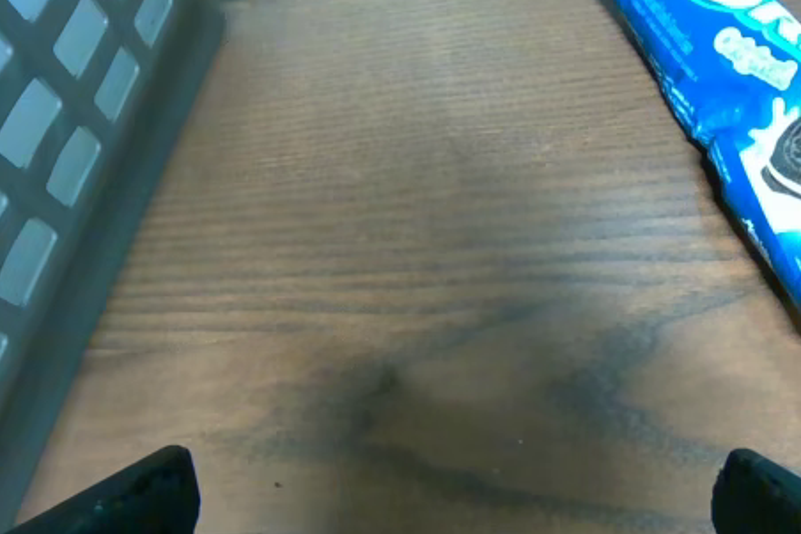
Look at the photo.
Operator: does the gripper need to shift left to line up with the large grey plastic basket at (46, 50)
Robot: yes
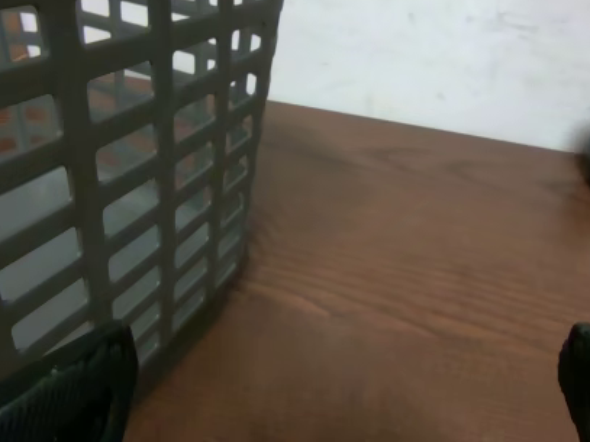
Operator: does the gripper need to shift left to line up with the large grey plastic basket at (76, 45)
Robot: yes
